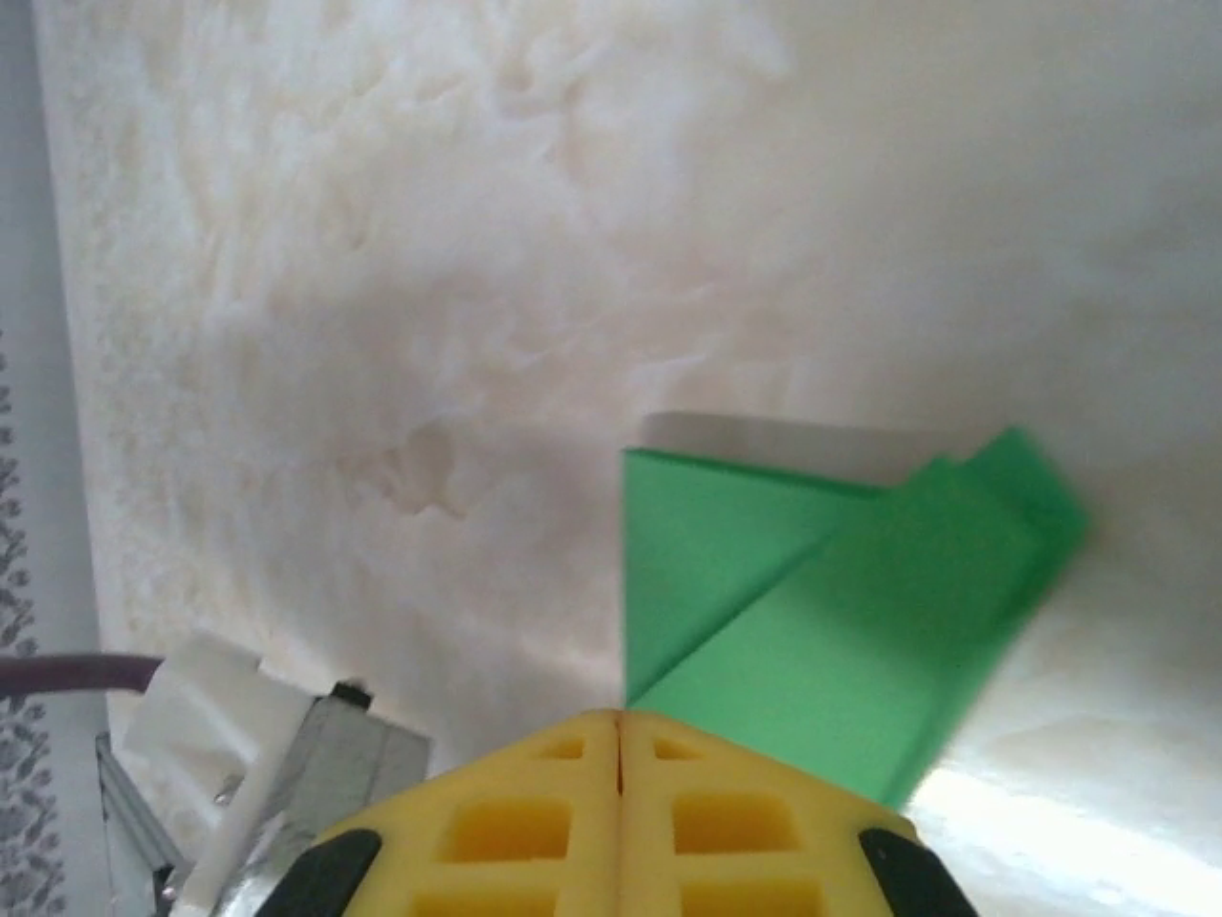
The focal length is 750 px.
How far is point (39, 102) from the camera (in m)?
0.568
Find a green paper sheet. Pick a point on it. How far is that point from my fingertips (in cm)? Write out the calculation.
Where the fingertips would meet: at (616, 750), depth ≈ 9.3 cm
Green paper sheet: at (715, 530), depth ≈ 14.1 cm
Ahead = object depth − fingertip depth = 14.1 − 9.3 = 4.8 cm
Right of the fingertips ≈ 1.9 cm
Down from the fingertips ≈ -2.3 cm
Straight-line distance = √(ahead² + right² + down²) = √(4.8² + 1.9² + (-2.3)²) = 5.7 cm
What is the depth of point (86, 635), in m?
0.649
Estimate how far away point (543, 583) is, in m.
0.186
